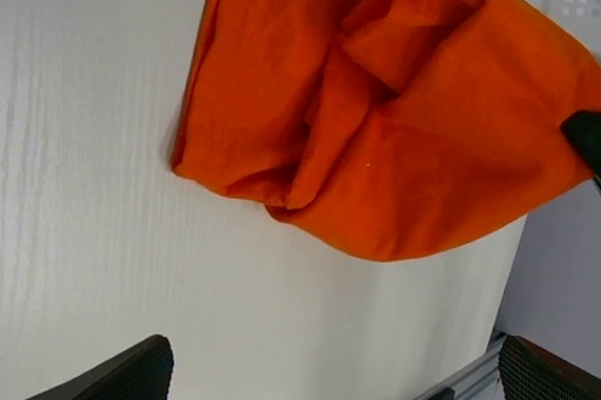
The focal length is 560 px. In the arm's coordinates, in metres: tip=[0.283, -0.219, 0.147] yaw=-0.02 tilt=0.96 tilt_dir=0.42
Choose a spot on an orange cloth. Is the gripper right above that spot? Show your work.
Orange cloth: pixel (379, 93)
Spot straight below the gripper: (62, 225)
Gap right in the image ≈ 0.148 m
Gap up in the image ≈ 0.034 m
Image right, in the arm's axes = (cos(yaw), sin(yaw)) = (cos(-0.02), sin(-0.02)) = (1.000, -0.020)
Image up, in the arm's axes = (-sin(yaw), cos(yaw)) = (0.020, 1.000)
Move = gap right · image right + gap up · image up = 0.148 · (1.000, -0.020) + 0.034 · (0.020, 1.000) = (0.149, 0.031) m
New position = tip + move = (0.283, -0.219) + (0.149, 0.031) = (0.432, -0.188) m
Length of the move = √(0.149² + 0.031²) = 0.152 m
Lined up (within 0.02 m)? 0.152 ≥ 0.02, so no
